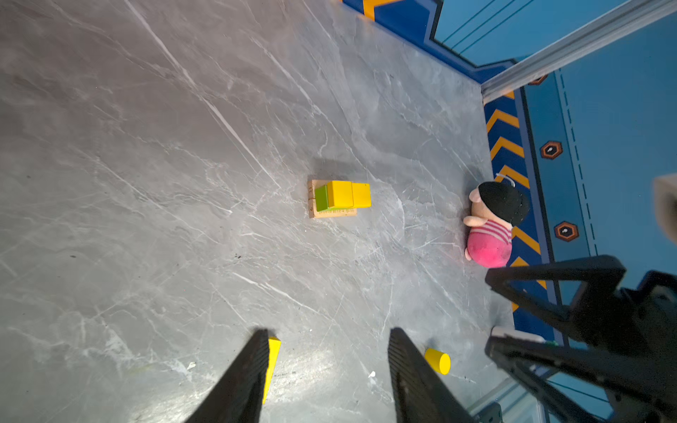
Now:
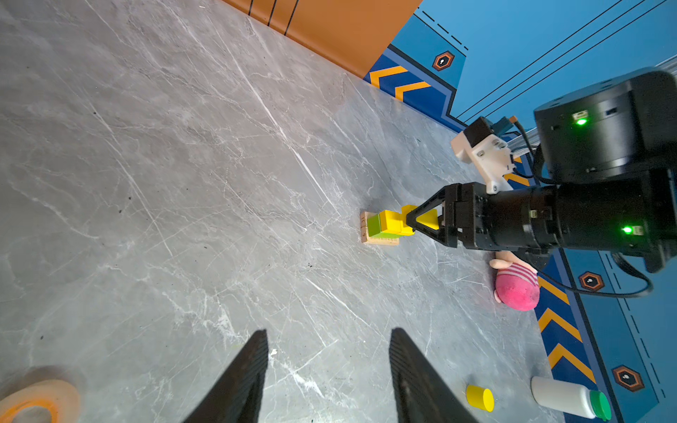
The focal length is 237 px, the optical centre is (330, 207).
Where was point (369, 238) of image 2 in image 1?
[317, 213]
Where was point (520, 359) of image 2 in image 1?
[484, 312]
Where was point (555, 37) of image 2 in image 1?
out of view
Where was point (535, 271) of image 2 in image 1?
[510, 227]
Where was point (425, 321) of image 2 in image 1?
[385, 295]
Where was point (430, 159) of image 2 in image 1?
[404, 101]
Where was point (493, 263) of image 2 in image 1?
[467, 221]
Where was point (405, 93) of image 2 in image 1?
[377, 9]
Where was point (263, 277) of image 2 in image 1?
[169, 282]
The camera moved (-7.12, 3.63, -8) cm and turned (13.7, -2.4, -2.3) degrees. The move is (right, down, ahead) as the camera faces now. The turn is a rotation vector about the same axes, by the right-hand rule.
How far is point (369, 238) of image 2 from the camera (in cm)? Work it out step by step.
In image 1: (317, 213)
Lens distortion: small
Without the rotation = (317, 213) rotated by (-13.7, 2.4, 2.3) degrees = (325, 271)
Disparity in x = 325 − 369 = -44 px
Pixels from centre = 325 − 330 = -5 px
Depth = (focal length × move right − pixels from centre × move ahead) ÷ disparity = (237 × (-7.12) − (-5) × (-8)) ÷ (-44) = (-1687.44 − 40) ÷ (-44) = -1727.44 ÷ (-44) = 39.3 cm
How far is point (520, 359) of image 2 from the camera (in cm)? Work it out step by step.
In image 1: (484, 312)
Lens distortion: small, but non-square pixels can throw off triangulation
Depth ≈ 53.1 cm
